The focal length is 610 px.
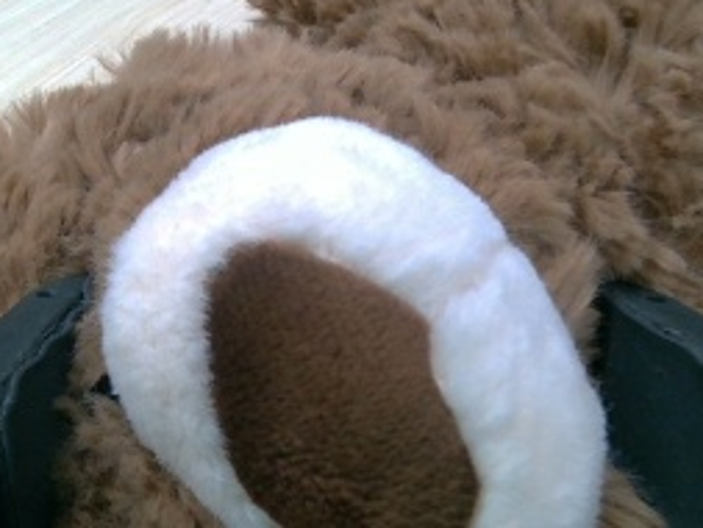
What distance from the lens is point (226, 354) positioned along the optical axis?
71 millimetres

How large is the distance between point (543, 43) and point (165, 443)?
0.304 feet

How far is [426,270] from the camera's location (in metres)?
0.072

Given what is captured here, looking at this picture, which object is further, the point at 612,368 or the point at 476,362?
the point at 612,368

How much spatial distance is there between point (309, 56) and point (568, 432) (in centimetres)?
7.1

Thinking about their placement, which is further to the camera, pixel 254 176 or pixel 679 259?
pixel 679 259

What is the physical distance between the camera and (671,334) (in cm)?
8.3

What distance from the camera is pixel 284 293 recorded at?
0.235 ft

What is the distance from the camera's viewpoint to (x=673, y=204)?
3.97 inches

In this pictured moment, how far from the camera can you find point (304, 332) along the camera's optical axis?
0.234ft

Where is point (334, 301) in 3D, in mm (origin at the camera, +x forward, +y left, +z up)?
(72, 2, -4)

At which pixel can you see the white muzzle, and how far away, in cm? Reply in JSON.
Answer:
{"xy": [354, 229], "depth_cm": 7.2}

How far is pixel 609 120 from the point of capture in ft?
0.333

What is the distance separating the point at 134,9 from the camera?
25.1 cm

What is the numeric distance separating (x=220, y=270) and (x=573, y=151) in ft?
0.201

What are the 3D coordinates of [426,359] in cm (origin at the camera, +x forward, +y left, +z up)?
(7.1, -0.9, -1.1)
